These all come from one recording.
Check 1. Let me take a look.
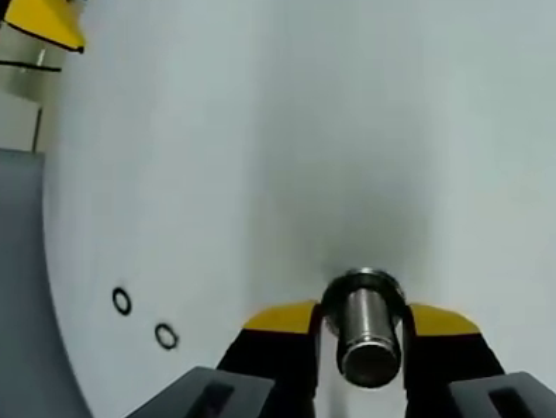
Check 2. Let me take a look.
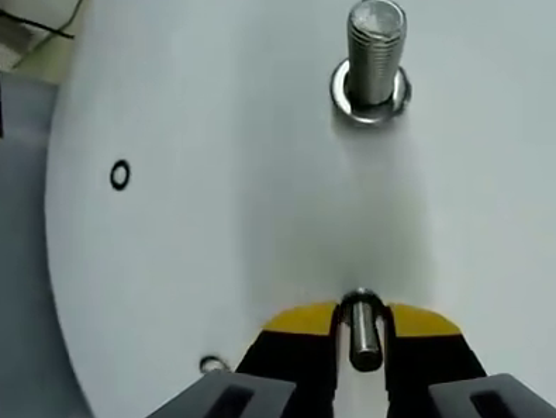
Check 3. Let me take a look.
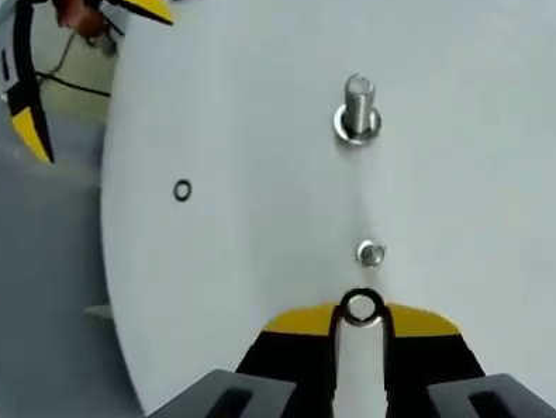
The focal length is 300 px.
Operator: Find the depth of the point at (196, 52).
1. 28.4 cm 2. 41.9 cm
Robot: 1.
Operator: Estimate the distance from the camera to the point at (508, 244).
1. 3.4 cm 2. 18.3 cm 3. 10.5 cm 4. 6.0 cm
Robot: 2.
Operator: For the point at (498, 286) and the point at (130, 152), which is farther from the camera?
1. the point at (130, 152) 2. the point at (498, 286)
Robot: 1.
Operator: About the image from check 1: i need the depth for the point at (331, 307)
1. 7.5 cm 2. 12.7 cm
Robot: 2.
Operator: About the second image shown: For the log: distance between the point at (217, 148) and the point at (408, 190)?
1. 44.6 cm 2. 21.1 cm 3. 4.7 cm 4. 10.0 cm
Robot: 4.
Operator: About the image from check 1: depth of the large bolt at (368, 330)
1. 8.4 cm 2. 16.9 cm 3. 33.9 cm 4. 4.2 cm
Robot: 1.
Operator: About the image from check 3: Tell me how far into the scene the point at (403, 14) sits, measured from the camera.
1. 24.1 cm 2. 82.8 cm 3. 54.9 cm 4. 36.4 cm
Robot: 1.
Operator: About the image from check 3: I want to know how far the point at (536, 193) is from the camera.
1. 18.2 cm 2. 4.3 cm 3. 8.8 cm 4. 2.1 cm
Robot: 1.
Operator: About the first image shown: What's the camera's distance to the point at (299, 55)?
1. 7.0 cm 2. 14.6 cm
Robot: 2.
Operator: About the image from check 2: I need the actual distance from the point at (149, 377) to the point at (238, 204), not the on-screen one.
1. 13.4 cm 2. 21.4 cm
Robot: 1.
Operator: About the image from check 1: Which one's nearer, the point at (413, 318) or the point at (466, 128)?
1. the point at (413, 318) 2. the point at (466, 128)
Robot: 1.
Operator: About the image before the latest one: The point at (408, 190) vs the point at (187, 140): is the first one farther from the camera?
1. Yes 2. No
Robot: 2.
